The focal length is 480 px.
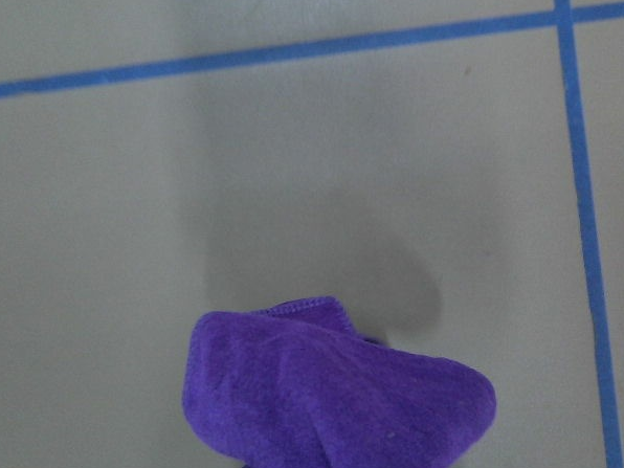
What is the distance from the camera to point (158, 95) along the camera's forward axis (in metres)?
0.310

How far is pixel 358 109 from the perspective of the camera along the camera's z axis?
0.305 meters

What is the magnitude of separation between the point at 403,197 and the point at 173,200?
14.6 centimetres

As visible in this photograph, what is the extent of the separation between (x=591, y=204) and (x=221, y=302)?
0.238 m

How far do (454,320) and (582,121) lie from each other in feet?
0.480

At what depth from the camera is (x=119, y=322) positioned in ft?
1.014

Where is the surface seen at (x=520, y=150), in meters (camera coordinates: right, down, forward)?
(0.130, -0.052, 0.302)

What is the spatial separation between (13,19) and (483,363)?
1.222ft

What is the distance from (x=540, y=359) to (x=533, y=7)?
0.718 feet

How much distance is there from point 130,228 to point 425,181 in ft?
0.622

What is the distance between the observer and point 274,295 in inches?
12.06

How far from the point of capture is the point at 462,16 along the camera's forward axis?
0.304 meters

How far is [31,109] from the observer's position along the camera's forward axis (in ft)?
1.024

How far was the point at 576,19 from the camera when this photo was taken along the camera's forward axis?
301 mm

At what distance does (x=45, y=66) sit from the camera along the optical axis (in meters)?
0.312

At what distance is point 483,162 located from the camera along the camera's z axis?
0.302m

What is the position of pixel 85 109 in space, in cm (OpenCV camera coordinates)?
(-14.6, -8.0, 31.1)

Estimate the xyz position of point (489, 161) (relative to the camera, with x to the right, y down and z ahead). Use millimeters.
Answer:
(110, -45, 302)
